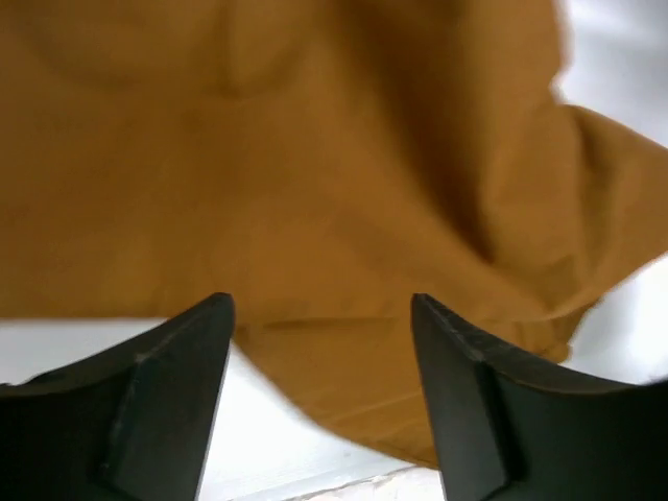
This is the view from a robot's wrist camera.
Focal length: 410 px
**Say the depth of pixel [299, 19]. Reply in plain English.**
Roughly 0.250 metres.

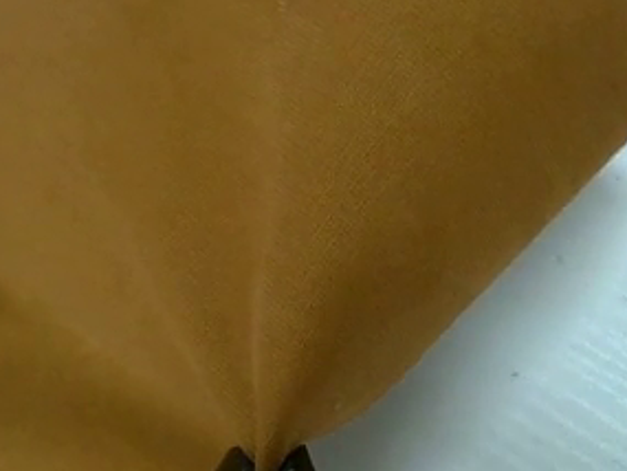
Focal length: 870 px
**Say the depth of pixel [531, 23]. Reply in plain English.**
Roughly 0.154 metres.

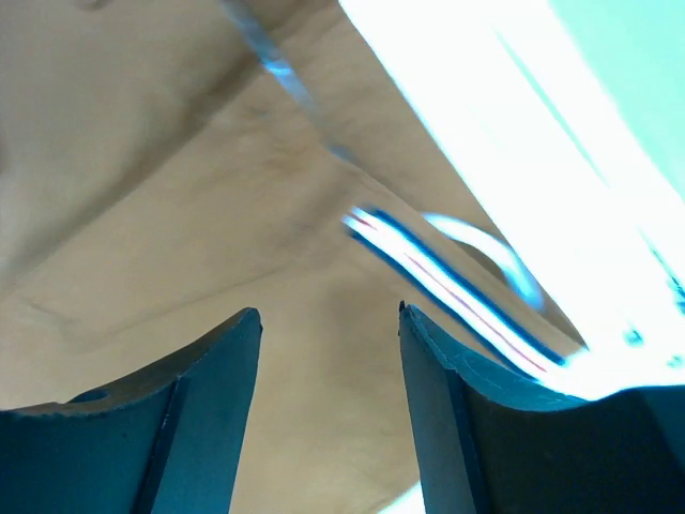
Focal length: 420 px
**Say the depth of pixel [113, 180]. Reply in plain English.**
Roughly 0.224 metres.

